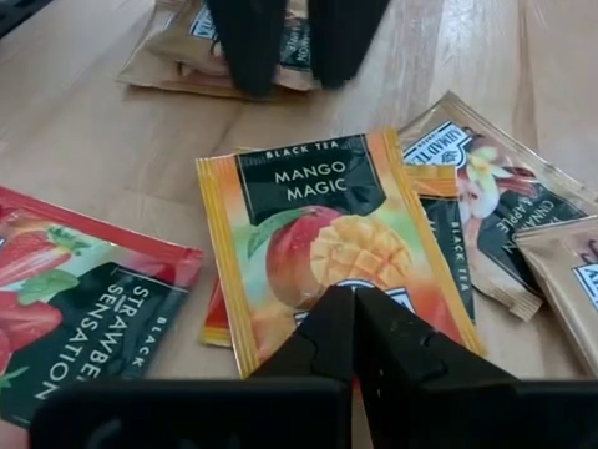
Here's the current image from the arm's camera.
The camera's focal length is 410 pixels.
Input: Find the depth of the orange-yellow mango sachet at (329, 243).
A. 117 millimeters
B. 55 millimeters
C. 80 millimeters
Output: A
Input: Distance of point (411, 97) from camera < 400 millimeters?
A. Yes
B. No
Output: A
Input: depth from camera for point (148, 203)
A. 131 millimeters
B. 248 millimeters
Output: A
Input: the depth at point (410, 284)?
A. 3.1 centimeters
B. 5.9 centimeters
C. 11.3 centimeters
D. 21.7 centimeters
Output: C
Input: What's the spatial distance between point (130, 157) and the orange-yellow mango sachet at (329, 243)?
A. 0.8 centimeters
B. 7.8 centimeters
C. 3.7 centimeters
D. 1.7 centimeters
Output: B
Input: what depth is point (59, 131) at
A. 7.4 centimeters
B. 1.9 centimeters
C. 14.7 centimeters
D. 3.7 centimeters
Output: C
